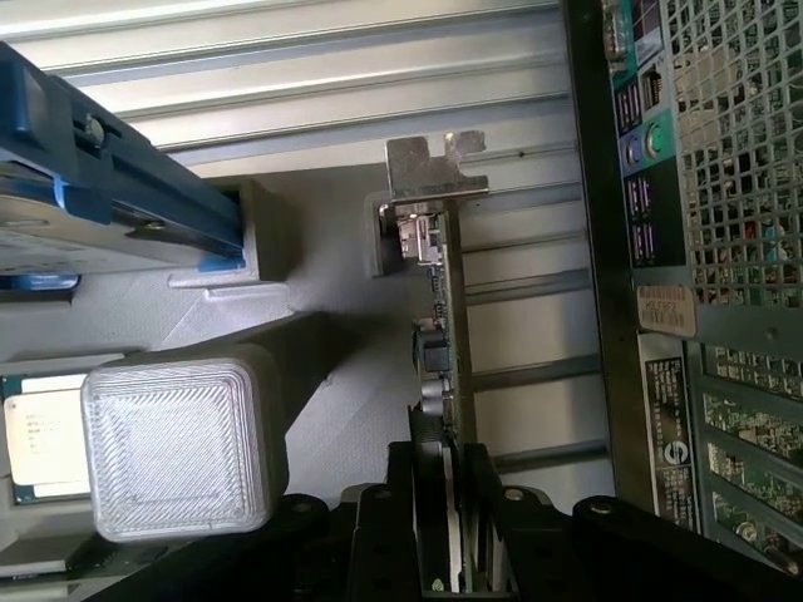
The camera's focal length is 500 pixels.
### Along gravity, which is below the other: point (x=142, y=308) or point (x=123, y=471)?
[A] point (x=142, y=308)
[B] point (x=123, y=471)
A

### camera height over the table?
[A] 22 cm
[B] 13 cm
A

